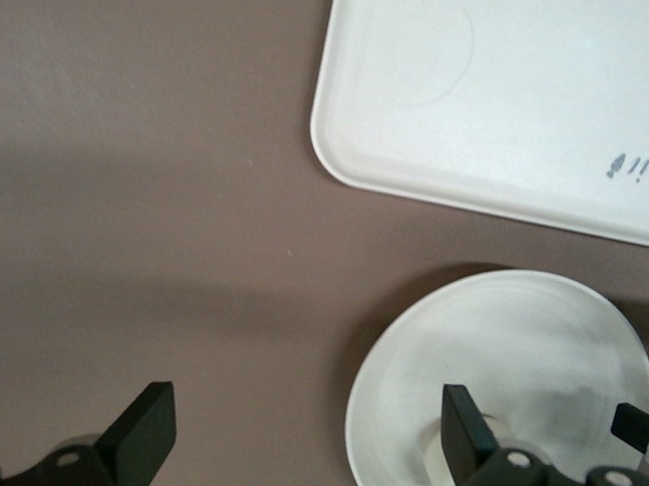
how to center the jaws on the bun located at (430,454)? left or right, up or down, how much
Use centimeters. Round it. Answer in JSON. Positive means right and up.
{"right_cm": 7, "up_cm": -10}
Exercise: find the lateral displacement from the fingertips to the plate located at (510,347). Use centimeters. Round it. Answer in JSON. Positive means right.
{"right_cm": 12}
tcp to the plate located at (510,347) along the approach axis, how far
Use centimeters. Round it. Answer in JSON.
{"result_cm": 13}
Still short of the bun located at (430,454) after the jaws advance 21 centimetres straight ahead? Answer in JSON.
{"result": false}
